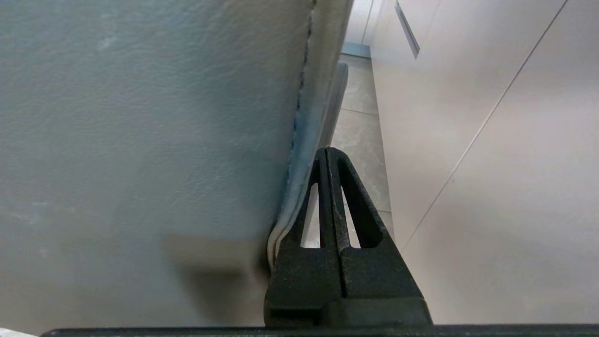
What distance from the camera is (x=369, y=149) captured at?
1191 millimetres

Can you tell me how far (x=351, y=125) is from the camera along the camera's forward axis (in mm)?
1260

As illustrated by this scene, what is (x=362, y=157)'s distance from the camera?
1.16 m
